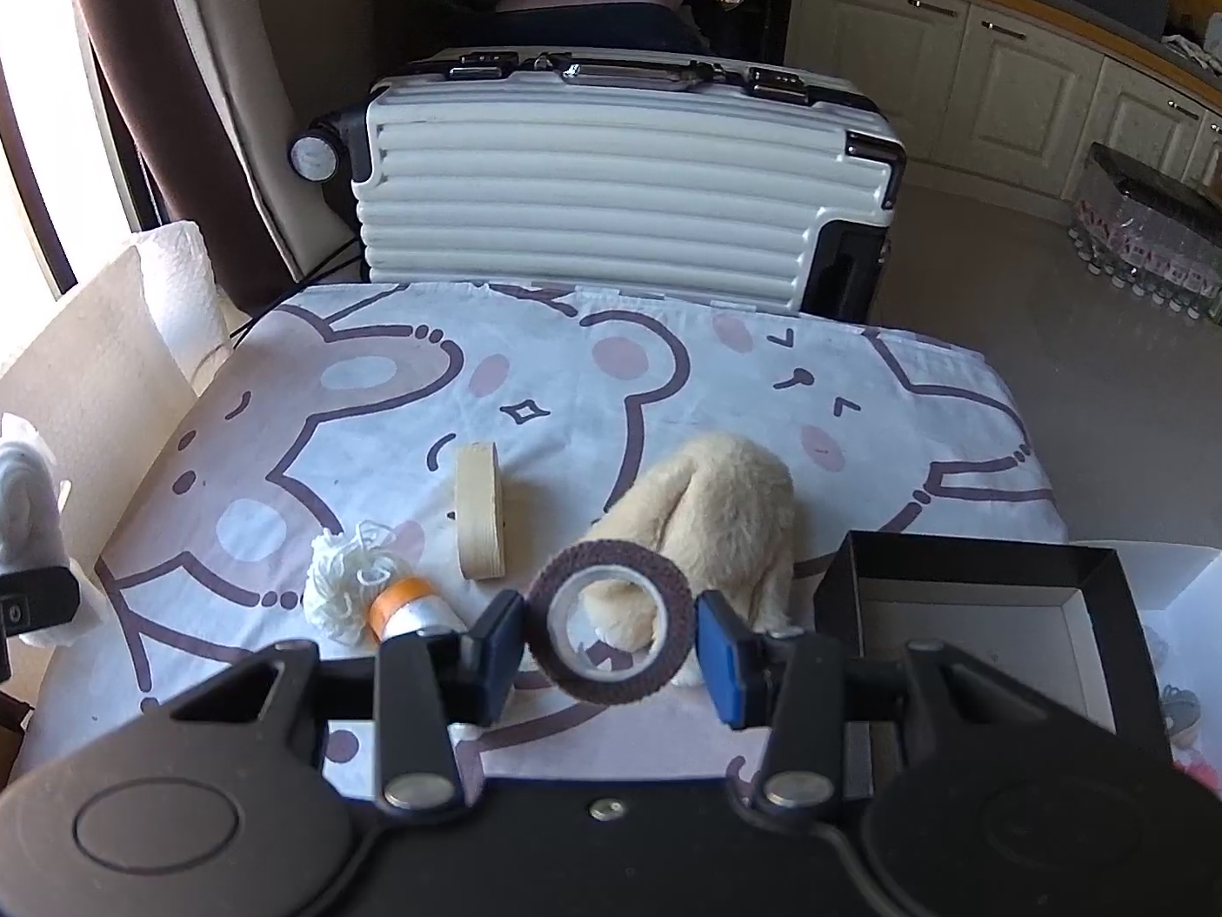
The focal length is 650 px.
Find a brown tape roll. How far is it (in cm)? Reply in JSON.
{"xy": [589, 562], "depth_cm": 14.6}
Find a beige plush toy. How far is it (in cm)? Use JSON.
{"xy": [714, 507], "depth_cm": 34.0}
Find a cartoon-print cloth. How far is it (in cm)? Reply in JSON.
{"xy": [337, 417], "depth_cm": 48.4}
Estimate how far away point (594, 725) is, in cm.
32.8
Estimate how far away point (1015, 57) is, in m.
0.989
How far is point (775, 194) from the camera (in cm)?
50.6
